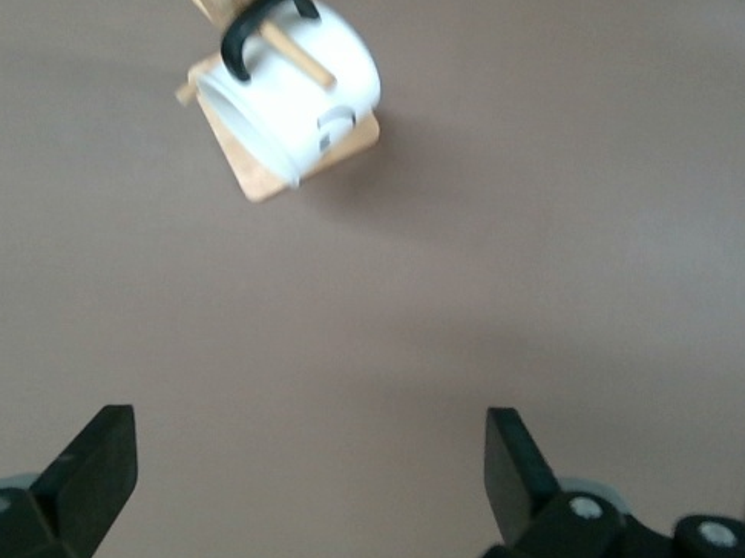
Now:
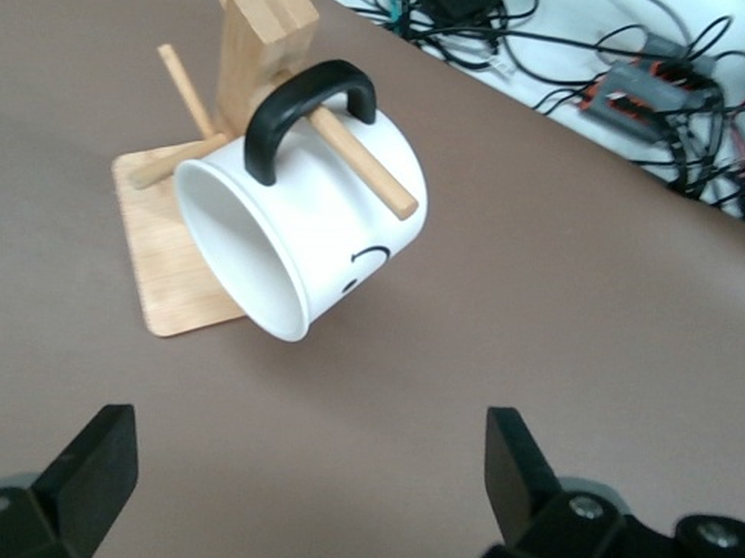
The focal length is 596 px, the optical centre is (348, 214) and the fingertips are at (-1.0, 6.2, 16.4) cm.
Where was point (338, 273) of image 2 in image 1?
[311, 137]
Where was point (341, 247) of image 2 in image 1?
[308, 115]
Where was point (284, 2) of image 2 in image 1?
out of view
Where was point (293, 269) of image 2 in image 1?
[274, 142]
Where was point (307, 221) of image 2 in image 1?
[278, 103]
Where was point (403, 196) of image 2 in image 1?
[324, 74]
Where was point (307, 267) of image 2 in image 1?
[284, 138]
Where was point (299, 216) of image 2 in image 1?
[272, 101]
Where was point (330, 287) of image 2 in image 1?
[307, 150]
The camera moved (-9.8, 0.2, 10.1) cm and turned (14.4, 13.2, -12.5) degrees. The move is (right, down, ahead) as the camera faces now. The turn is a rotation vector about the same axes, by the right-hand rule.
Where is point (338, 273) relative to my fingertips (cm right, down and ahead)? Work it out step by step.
In image 1: (311, 137)
Lens distortion: small
With the camera's turn undone = (311, 137) rotated by (-14.4, -13.2, 12.5) degrees = (171, 265)
Parallax in x = 171 - 338 = -167 px
Pixels from centre = 171 - 348 = -177 px
Depth = (focal length · move right - pixels from centre · move ahead) / parallax = (596 · (-9.8) - (-177) · 10.1) / (-167) = (-5840.8 - (-1787.7)) / (-167) = -4053.1 / (-167) = 24.3 cm
Right of the camera = (x - centre x) · depth / focal length = (338 - 348) · 24.3 / 596 = -0.4 cm
Down from the camera = (y - centre y) · depth / focal length = (273 - 214) · 24.3 / 596 = 2.4 cm
From the fingertips = (right, down, depth) - fingertips = (-0.4, 2.4, 24.3) - (-1.0, 6.2, 16.4) = (0.6, -3.8, 7.9) cm
Would closing now pinch that exact spot? no
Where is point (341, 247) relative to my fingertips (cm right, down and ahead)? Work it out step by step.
In image 1: (308, 115)
Lens distortion: small
With the camera's turn undone = (308, 115) rotated by (-14.4, -13.2, 12.5) degrees = (174, 242)
Parallax in x = 174 - 341 = -167 px
Pixels from centre = 174 - 348 = -174 px
Depth = (focal length · move right - pixels from centre · move ahead) / parallax = (596 · (-9.8) - (-174) · 10.1) / (-167) = (-5840.8 - (-1757.4)) / (-167) = -4083.4 / (-167) = 24.5 cm
Right of the camera = (x - centre x) · depth / focal length = (341 - 348) · 24.5 / 596 = -0.3 cm
Down from the camera = (y - centre y) · depth / focal length = (247 - 214) · 24.5 / 596 = 1.4 cm
From the fingertips = (right, down, depth) - fingertips = (-0.3, 1.4, 24.5) - (-1.0, 6.2, 16.4) = (0.7, -4.8, 8.1) cm
Would closing now pinch that exact spot? no
